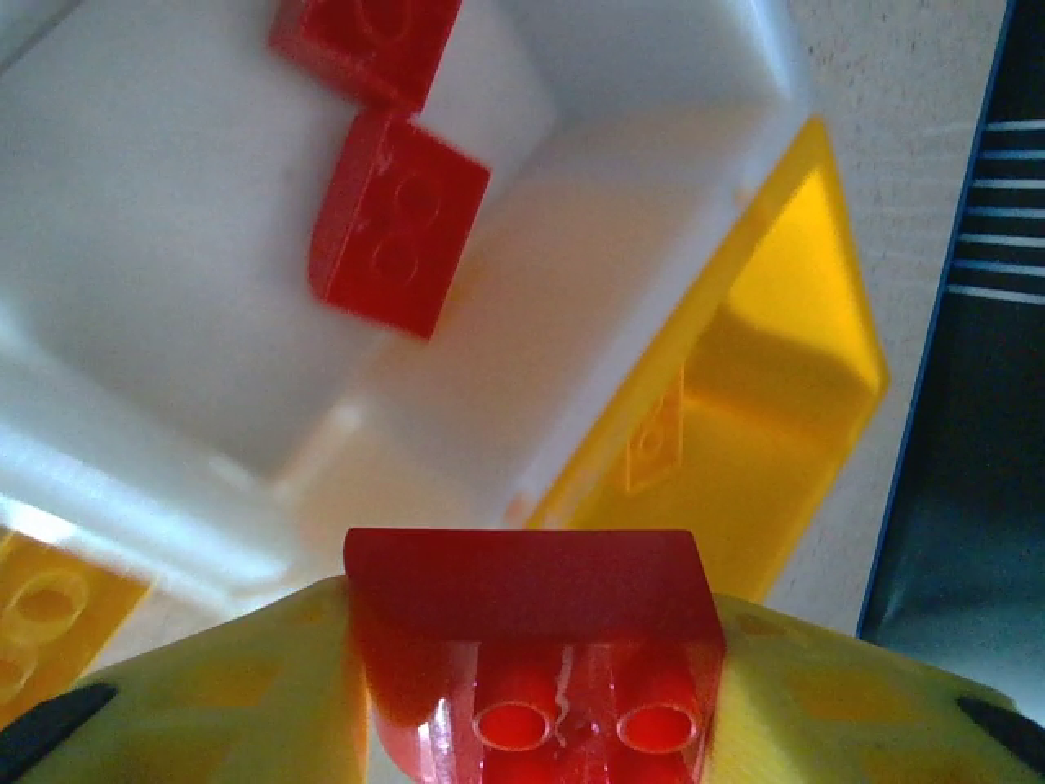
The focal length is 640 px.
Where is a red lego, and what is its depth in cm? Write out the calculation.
Position in the image: (404, 196)
Edges: (361, 314), (427, 132)
Span in the image = √((427 − 361)² + (314 − 132)²) = 194 px
Physical span ≈ 4.6 cm
Distance from the camera = focal length × physical span / span in the image = 640 × 4.6 / 194 = 15.2 cm
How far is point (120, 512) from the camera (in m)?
0.118
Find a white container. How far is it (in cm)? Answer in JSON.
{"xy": [213, 420], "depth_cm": 16.0}
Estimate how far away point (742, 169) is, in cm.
14.7
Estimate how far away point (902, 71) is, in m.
0.328
